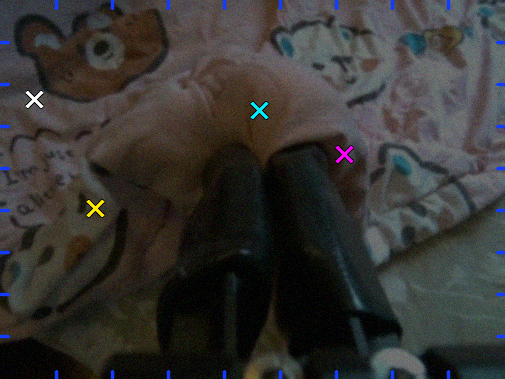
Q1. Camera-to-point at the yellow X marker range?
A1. About 248 mm.

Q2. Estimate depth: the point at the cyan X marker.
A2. About 89 mm.

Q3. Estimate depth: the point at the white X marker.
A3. About 380 mm.

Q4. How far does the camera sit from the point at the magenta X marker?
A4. About 90 mm.

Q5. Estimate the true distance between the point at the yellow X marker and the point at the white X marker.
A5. About 228 mm.

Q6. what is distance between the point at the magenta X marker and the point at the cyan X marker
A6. About 27 mm.

